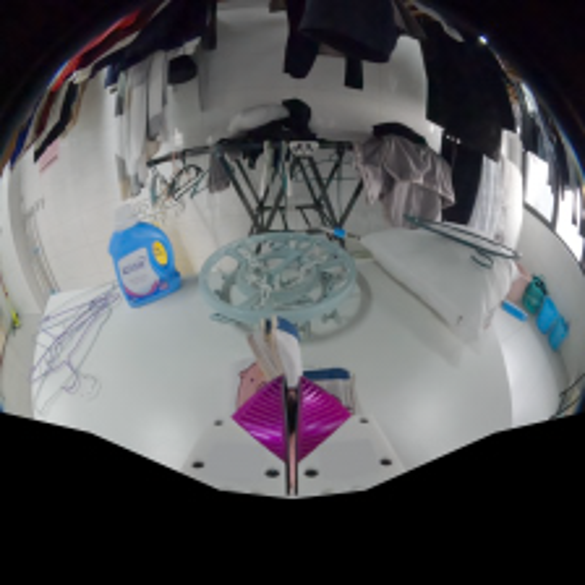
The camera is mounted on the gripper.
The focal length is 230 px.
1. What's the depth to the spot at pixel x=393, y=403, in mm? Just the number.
282
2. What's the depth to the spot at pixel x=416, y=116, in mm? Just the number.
1105
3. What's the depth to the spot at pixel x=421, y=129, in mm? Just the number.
1173
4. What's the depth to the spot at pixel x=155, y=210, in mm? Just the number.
785
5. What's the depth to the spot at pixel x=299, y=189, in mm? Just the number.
1425
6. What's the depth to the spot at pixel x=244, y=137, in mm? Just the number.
955
